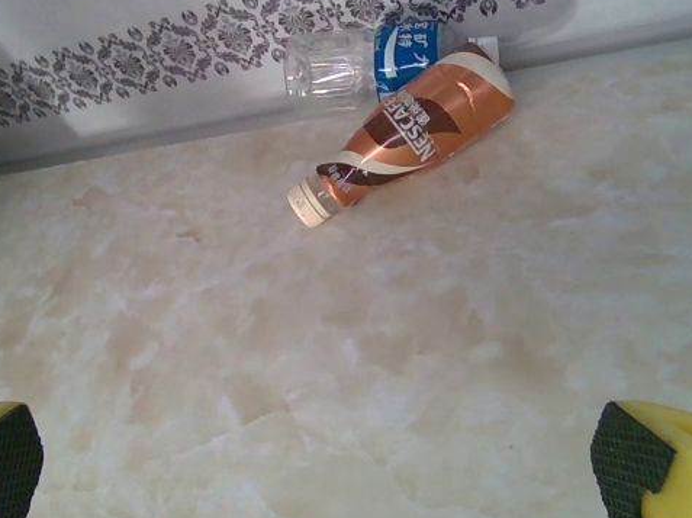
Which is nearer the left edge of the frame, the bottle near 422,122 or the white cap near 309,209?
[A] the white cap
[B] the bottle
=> [A]
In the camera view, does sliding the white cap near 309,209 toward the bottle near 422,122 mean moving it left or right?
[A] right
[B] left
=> [A]
